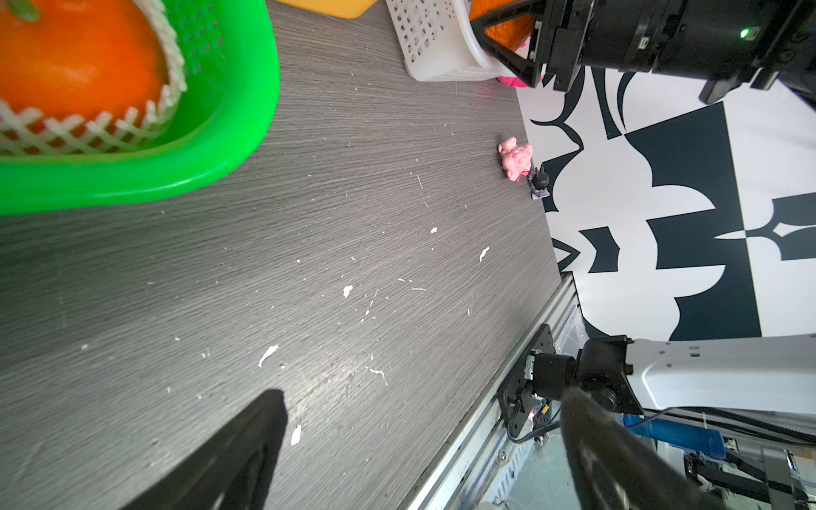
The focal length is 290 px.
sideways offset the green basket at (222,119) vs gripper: Left 7.8cm.
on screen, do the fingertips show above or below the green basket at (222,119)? Below.
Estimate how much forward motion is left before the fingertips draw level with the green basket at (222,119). 6.2cm.
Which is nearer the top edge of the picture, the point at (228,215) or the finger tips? The point at (228,215).
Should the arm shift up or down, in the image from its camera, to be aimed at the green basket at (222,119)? Up.
